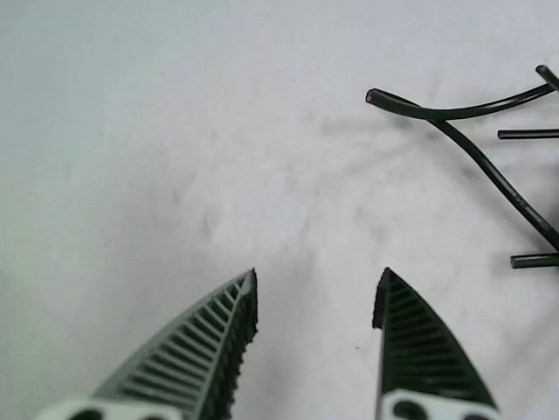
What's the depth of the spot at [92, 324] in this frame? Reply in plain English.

It's 7.1 inches away.

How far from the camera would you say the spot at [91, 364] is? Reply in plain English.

Its depth is about 6.8 inches.

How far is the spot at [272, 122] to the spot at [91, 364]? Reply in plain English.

That's roughly 5.5 inches.

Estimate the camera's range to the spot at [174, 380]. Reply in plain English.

Depth: 3.2 inches.

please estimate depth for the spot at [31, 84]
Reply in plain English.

9.8 inches.

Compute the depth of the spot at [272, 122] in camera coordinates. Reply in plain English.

It's roughly 7.9 inches from the lens.

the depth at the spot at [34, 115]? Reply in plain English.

9.4 inches or so.

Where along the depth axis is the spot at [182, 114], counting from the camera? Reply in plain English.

That's 8.5 inches.

